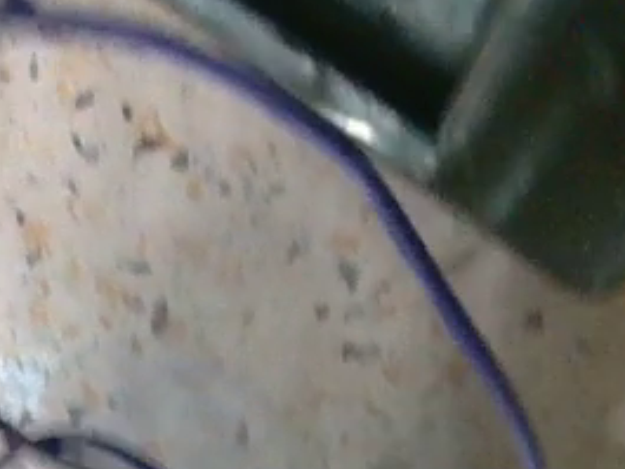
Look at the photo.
depth of the spot at (107, 366)
A) 6.0 centimeters
B) 3.5 centimeters
C) 10.1 centimeters
D) 2.1 centimeters
=> C) 10.1 centimeters
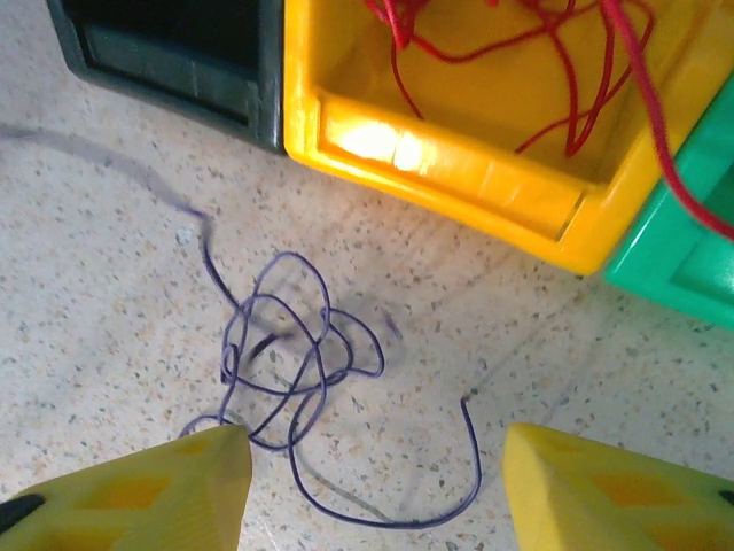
depth of the spot at (512, 139)
A) 11.9 centimeters
B) 18.4 centimeters
=> B) 18.4 centimeters
